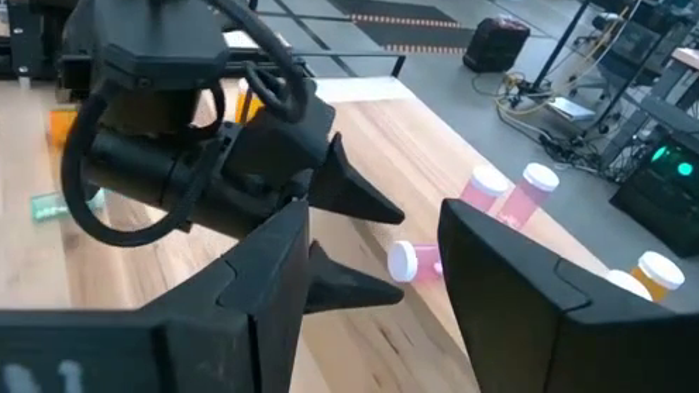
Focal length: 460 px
Q: In top-left-origin pixel coordinates, is the y of the pink bottle at column 540, row 181 minus the y of the white cap at column 656, row 265 positive or negative?
A: negative
Q: Sweeping upward from the bottom border of the picture, would the pink bottle at column 540, row 181 be reached before the white cap at column 656, row 265?
A: no
Q: Seen from the camera, which direction should I sweep my arm to get from the pink bottle at column 540, row 181 over to the white cap at column 656, row 265: left or right?
A: right
Q: Suppose the picture is reflected across a vertical line. Would the white cap at column 656, row 265 then sit to the right or left of the pink bottle at column 540, row 181?
A: left
